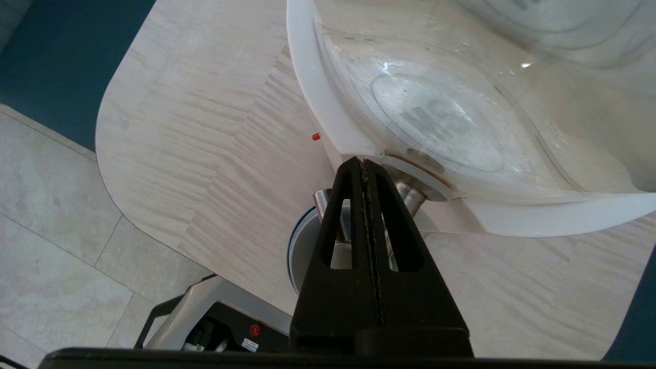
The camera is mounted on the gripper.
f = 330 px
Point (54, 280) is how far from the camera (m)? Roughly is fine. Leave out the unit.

1.22

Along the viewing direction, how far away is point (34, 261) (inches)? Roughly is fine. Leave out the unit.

49

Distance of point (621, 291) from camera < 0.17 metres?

No

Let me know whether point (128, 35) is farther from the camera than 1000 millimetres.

No

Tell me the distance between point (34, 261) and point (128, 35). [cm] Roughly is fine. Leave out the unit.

103

